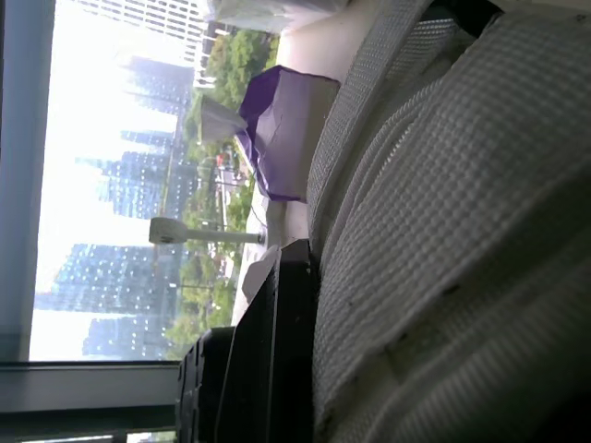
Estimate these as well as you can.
Point (x=558, y=23) — depth in cm?
6.6 cm from the camera.
Give an estimate of the distance between point (x=111, y=369) and point (x=430, y=244). Report lengths in cm.
Straight line: 110.6 cm.
By what amount is point (x=111, y=369) deeper than point (x=281, y=299) in cm?
By about 89.0 cm.
Where along the depth axis is point (x=507, y=136), counting from the camera in cm?
Roughly 6.5 cm.
How far away does point (x=489, y=329) sit from the point where this was shot in cm?
I'd estimate 6.3 cm.
Could you estimate how far point (x=430, y=244) is from the camera in cm?
It's 7.1 cm away.
Quick one: depth of point (x=511, y=296) in cm?
Its depth is about 6.3 cm.
